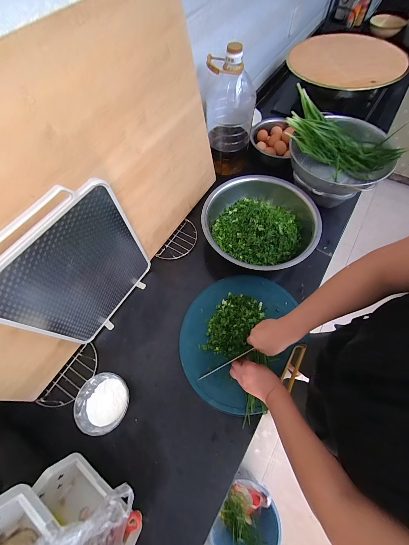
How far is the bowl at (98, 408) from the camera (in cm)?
52.7
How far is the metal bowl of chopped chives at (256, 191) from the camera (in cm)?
68.8
